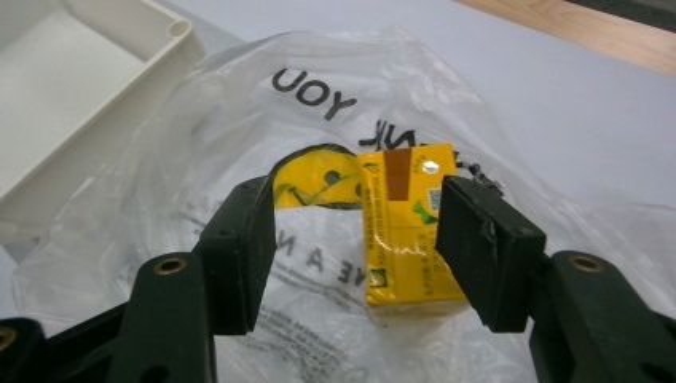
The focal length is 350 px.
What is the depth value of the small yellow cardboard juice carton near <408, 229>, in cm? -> I'd estimate 13.0 cm.
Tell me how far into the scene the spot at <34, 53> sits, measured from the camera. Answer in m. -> Its depth is about 0.375 m.
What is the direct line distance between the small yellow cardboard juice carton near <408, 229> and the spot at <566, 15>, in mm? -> approx 291 mm
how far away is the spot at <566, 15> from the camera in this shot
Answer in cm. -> Roughly 29.6 cm from the viewpoint.
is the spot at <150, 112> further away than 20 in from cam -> nope
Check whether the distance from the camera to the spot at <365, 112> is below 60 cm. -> yep
